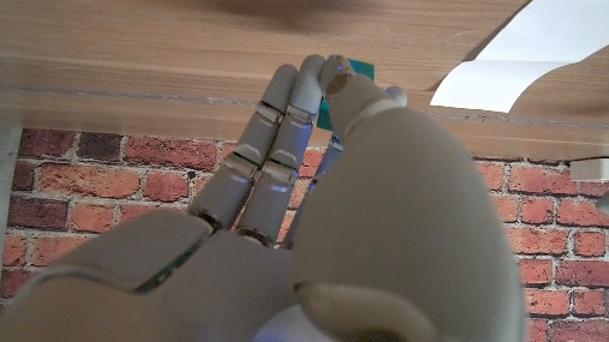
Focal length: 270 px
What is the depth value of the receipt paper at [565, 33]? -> 16.8 centimetres
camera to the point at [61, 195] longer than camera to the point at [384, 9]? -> yes
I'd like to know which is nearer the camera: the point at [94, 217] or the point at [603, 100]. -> the point at [603, 100]
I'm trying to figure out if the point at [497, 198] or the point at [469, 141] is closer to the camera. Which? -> the point at [469, 141]
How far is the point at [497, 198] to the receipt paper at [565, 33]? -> 55.1 centimetres
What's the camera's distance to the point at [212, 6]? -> 17.3 centimetres
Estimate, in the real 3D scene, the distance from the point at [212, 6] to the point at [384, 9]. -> 10.6 centimetres
